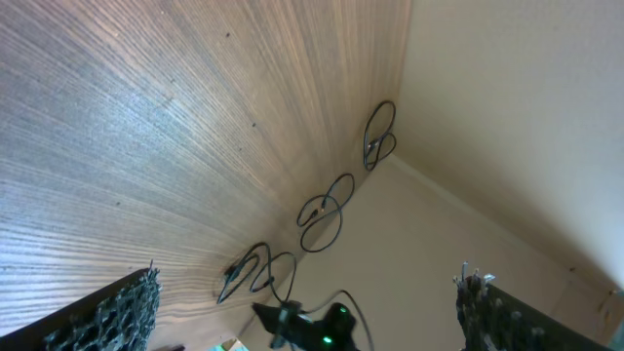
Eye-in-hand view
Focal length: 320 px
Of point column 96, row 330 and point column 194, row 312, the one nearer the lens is point column 96, row 330.
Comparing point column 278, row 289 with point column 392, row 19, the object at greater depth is point column 278, row 289.
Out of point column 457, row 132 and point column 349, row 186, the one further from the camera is point column 349, row 186.
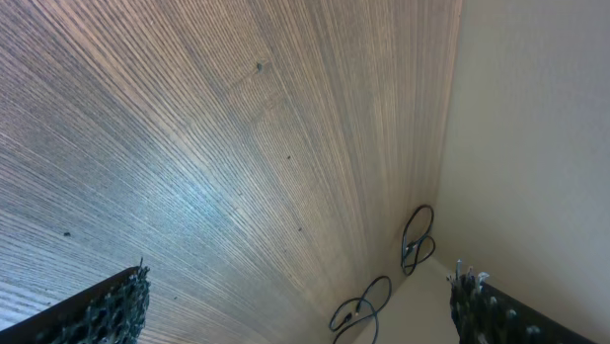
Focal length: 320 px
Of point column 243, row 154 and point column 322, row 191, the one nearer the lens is point column 243, row 154.
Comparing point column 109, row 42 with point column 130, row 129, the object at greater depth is point column 130, row 129.
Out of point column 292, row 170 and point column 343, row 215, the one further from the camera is point column 343, row 215.
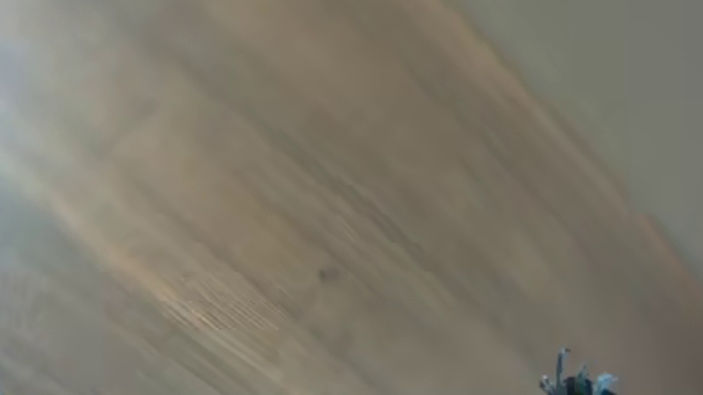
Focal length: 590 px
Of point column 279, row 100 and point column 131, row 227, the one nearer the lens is point column 131, row 227.
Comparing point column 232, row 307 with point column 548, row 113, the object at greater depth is point column 548, row 113.
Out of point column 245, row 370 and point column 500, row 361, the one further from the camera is point column 500, row 361.
